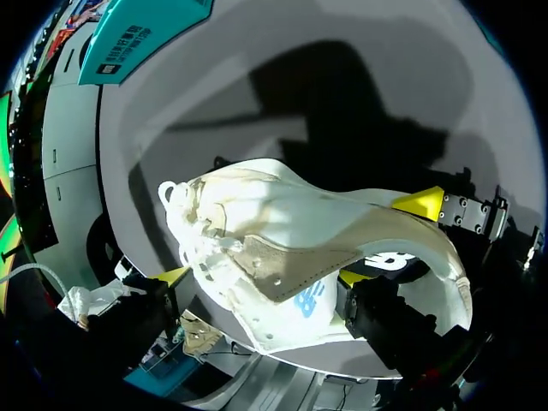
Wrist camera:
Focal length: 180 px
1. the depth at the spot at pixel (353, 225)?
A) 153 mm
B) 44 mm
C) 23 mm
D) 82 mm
D
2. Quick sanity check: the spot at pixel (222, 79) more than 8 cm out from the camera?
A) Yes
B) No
A
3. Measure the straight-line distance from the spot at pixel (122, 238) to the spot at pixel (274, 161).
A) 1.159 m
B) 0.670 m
B
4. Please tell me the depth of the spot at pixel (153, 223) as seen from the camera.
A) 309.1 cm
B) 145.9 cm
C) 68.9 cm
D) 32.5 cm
D
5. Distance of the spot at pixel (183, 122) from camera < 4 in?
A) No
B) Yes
A
